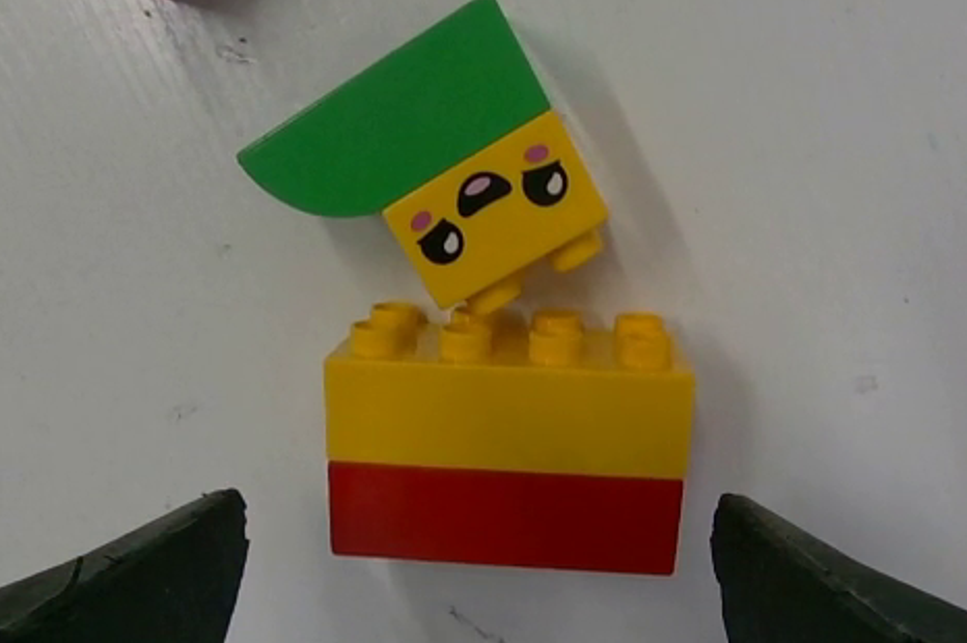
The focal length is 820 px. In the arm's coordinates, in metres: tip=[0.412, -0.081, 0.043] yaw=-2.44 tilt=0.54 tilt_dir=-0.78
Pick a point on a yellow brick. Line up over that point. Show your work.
Yellow brick: at (472, 393)
Where the gripper would land: (474, 511)
Error right in the picture ≈ 0.000 m
Error up in the picture ≈ 0.023 m
Picture right, in the arm's axes = (cos(yaw), sin(yaw)) = (cos(-2.44), sin(-2.44)) = (-0.764, -0.645)
Picture up, in the arm's axes = (-sin(yaw), cos(yaw)) = (0.645, -0.764)
Move = error right * picture right + error up * picture up = 0.000 * (-0.764, -0.645) + 0.023 * (0.645, -0.764) = (0.015, -0.018) m
Goal = tip + move = (0.412, -0.081) + (0.015, -0.018) = (0.427, -0.099) m
Length of the move = sqrt(0.015^2 + (-0.018)^2) = 0.023 m
Lined up to begin with (within 0.02 m)? 0.023 >= 0.02, so no
